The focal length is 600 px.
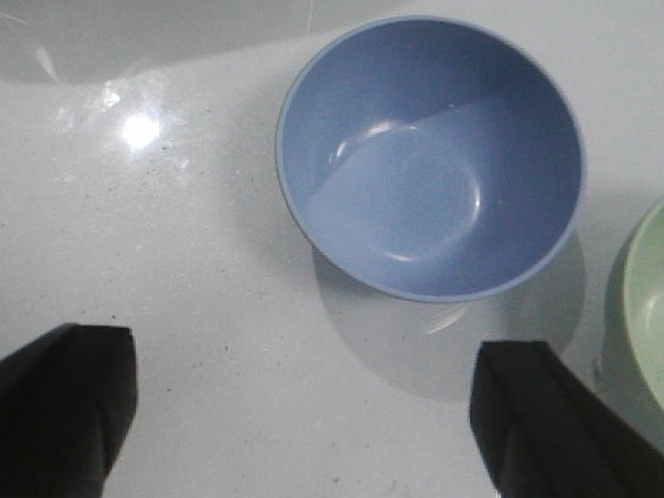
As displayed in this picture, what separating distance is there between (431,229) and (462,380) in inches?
3.04

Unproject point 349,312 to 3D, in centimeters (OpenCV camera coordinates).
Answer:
(0.9, 3.2, 30.3)

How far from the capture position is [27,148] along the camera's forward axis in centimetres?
31.7

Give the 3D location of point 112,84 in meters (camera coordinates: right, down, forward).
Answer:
(-0.121, -0.091, 0.332)

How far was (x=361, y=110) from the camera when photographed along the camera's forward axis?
317 mm

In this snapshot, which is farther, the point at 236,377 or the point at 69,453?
the point at 236,377

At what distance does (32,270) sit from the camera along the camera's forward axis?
0.298 m

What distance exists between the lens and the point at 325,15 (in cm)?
35.5

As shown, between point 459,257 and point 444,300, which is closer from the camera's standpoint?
point 444,300

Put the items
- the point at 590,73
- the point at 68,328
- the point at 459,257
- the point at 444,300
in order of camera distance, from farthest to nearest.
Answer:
the point at 590,73 > the point at 459,257 > the point at 444,300 > the point at 68,328

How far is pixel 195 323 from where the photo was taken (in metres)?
0.296

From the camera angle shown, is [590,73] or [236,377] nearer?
[236,377]

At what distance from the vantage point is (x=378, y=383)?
29.4cm

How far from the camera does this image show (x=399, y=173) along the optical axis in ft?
1.068

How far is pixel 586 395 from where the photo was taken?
0.093 meters

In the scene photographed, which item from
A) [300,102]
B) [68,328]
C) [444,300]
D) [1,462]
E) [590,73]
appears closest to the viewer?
[1,462]

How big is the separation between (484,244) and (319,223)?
0.084m

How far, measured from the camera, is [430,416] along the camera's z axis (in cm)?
29.1

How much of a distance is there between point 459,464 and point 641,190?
0.574ft

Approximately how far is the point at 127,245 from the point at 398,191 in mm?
143

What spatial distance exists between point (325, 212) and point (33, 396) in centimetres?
23.8

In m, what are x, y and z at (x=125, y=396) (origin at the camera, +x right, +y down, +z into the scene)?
(-0.035, 0.025, 0.103)

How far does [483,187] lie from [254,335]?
140 mm
